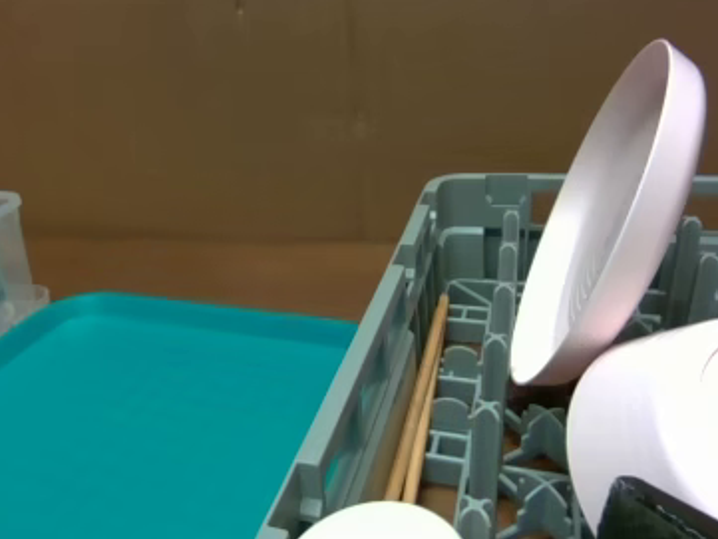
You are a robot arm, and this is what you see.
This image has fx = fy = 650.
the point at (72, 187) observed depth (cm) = 68.7
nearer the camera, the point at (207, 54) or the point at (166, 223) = point at (207, 54)
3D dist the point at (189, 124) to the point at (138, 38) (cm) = 9.2
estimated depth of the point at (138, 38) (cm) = 59.6
